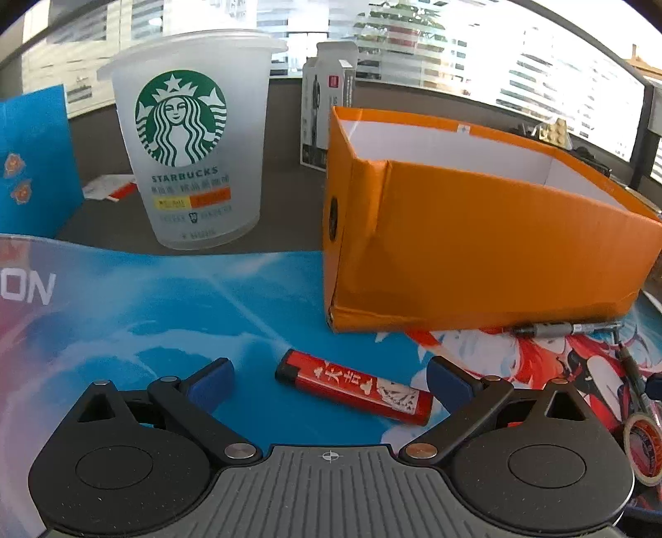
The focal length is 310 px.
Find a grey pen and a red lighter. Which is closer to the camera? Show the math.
Grey pen: pixel (567, 328), depth ≈ 18.0 cm
Red lighter: pixel (354, 391), depth ≈ 14.1 cm
Compare the depths: 14.1 < 18.0
Closer to the camera: red lighter
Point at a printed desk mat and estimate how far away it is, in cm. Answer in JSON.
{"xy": [145, 311], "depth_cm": 18.6}
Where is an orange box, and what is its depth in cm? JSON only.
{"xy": [475, 248], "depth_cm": 14.4}
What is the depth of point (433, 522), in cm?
4.0
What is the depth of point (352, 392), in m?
0.141
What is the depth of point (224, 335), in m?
0.178
